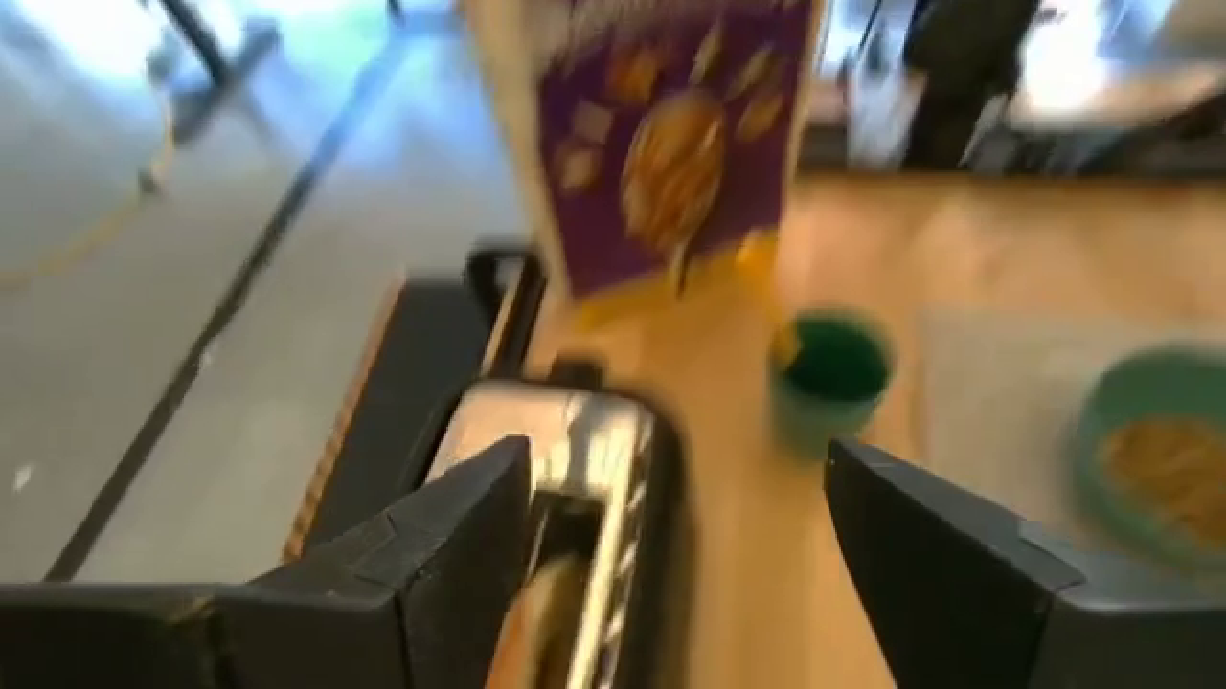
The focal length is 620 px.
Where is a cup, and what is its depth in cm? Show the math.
Location: (828, 389)
Opposite edges: (791, 446), (856, 316)
Span in pixels = sqrt((856 - 791)^2 + (446 - 316)^2) = 145 px
Actual span: about 9.9 cm
Depth = focal length * actual span / span in pixels = 620 * 9.9 / 145 = 42.3 cm
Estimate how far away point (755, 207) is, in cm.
51.4
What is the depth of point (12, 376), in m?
1.72
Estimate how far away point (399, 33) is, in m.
2.51
